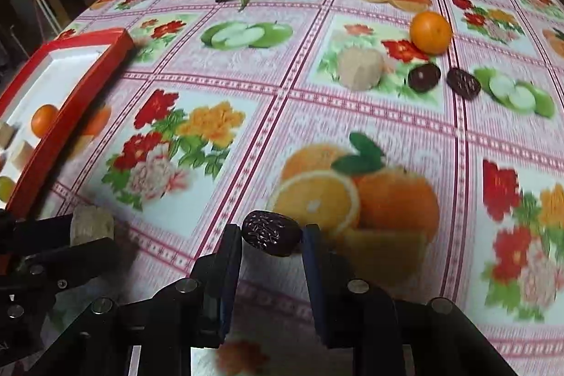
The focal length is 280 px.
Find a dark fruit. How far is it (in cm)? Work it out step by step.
Position in the image: (274, 233)
Opposite edges: (244, 220), (298, 244)
Size in pixels = sqrt((298 - 244)^2 + (244 - 220)^2) = 59 px
Real size: about 2.5 cm
Depth = focal length * real size / size in pixels = 280 * 2.5 / 59 = 11.9 cm
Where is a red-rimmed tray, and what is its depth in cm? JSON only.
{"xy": [115, 41], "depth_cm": 22.0}
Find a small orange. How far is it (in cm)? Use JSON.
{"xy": [432, 34], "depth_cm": 17.0}
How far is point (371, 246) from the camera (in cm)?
12.4
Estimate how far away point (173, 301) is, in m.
0.070
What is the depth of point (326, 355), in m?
0.100
